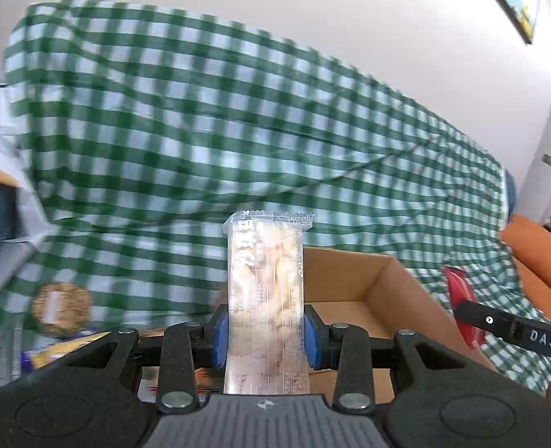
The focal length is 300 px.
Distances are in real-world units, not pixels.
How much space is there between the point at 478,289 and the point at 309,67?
0.86m

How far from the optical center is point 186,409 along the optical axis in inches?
2.15

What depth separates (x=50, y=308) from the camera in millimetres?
279

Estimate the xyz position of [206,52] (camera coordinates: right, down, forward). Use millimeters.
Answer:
(-130, -331, 501)

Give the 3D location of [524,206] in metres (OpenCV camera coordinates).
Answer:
(2.456, -0.205, 2.209)

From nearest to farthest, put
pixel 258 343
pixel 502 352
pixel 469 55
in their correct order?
1. pixel 258 343
2. pixel 502 352
3. pixel 469 55

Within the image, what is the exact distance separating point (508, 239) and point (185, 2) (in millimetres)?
1484

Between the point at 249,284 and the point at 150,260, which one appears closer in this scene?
the point at 249,284

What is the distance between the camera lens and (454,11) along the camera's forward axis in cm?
78.0

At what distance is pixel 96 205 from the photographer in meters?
0.49

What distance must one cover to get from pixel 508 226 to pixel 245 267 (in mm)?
1484

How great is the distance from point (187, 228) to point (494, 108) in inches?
56.63

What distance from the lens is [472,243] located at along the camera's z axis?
3.385ft

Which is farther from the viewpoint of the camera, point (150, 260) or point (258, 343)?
point (150, 260)

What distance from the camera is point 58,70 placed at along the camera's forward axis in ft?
1.16

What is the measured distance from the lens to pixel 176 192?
53.5 centimetres

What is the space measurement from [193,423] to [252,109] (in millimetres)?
586

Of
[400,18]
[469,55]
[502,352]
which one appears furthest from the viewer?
[469,55]

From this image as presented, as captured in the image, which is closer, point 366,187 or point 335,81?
point 335,81

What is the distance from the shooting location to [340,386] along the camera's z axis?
0.06 m

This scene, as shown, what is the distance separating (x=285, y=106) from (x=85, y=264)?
47.8 centimetres

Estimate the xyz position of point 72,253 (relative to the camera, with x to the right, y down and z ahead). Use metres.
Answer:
(-0.318, 0.043, 0.393)

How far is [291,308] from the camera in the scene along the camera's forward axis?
13.8 cm
